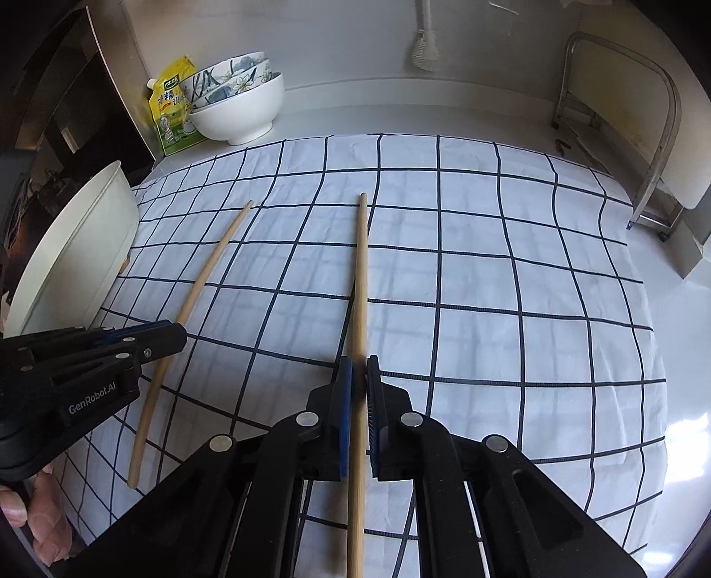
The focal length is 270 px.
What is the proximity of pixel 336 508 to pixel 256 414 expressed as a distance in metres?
0.061

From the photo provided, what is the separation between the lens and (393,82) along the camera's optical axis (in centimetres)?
27.9

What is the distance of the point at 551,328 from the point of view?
0.402 ft

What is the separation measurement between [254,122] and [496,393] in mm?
358

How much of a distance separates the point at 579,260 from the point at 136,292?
351 millimetres

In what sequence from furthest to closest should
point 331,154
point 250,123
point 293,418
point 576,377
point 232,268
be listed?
1. point 250,123
2. point 331,154
3. point 232,268
4. point 576,377
5. point 293,418

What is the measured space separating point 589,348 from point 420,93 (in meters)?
0.360

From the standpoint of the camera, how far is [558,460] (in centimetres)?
8.8

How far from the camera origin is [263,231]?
19.1cm

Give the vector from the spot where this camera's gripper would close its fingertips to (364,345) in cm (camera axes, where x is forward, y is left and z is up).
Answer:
(0.4, -0.2, 1.6)

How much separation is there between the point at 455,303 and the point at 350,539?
128 mm

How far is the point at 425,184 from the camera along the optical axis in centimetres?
18.9

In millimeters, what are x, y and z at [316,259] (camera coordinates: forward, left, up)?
(170, 26, 27)

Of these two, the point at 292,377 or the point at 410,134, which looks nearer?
the point at 292,377

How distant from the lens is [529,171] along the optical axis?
157 millimetres

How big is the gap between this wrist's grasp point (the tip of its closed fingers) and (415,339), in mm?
34

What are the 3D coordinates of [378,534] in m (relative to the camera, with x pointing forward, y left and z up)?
(0.089, -0.009, -0.102)

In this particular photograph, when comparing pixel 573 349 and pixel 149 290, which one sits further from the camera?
pixel 149 290

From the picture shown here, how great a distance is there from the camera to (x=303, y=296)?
157 millimetres

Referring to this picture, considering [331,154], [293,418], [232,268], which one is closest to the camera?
[293,418]

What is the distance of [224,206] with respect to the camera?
0.219 metres

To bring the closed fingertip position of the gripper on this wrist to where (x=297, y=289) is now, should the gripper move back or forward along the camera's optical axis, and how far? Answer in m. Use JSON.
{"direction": "forward", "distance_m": 0.031}

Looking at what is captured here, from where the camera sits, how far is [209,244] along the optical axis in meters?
0.194

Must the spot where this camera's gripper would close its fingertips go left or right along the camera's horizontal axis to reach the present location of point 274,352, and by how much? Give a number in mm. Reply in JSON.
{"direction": "left", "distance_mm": 45}

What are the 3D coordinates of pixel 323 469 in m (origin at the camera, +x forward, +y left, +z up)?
(0.063, 0.009, -0.045)

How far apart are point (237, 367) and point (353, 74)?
38.9 centimetres

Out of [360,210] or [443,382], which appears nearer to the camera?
[443,382]
